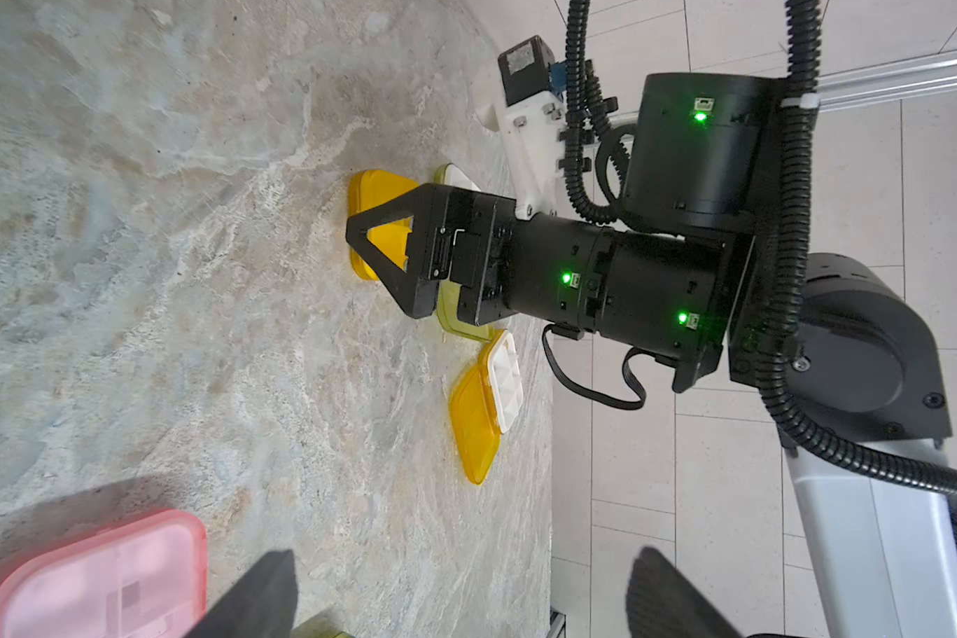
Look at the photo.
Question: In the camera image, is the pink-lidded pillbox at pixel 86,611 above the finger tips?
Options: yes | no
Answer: no

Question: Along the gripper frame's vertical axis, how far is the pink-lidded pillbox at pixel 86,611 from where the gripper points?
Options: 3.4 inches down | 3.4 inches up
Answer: 3.4 inches down

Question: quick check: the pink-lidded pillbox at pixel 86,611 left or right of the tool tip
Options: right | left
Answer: left

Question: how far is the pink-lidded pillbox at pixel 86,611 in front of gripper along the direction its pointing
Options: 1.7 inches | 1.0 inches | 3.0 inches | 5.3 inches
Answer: 1.7 inches

